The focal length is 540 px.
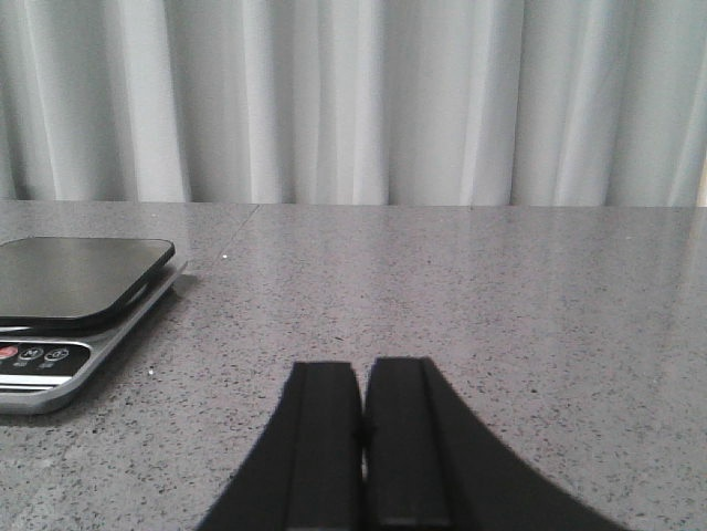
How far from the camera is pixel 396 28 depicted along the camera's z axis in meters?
0.67

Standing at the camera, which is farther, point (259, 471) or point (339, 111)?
point (339, 111)

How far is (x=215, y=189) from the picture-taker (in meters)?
0.76

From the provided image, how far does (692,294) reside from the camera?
451 millimetres

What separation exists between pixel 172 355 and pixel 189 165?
446 millimetres

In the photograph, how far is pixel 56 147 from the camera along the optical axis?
0.71m

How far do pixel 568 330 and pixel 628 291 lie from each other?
10.3cm

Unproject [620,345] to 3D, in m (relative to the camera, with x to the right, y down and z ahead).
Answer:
(0.184, 0.063, 0.372)

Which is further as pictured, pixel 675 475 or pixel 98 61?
pixel 98 61

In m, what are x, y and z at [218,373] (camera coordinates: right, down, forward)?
(-0.081, 0.074, 0.336)

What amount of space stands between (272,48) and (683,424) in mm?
593

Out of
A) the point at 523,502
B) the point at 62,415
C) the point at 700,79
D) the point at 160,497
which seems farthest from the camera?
the point at 700,79

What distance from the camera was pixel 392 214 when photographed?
672 millimetres

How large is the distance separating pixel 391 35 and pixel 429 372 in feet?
2.09

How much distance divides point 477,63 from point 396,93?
0.345 ft

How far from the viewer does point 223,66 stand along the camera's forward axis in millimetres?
708

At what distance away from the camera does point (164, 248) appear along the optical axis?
0.44m

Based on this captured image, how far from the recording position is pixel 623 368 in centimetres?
34.5

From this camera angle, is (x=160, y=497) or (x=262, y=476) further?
(x=160, y=497)

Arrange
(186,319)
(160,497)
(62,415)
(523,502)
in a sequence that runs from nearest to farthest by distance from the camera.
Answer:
1. (523,502)
2. (160,497)
3. (62,415)
4. (186,319)

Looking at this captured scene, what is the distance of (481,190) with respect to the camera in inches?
28.60

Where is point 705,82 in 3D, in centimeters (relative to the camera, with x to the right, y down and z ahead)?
(43.4, -20.8, 66.9)

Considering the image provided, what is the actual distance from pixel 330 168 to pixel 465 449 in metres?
0.67
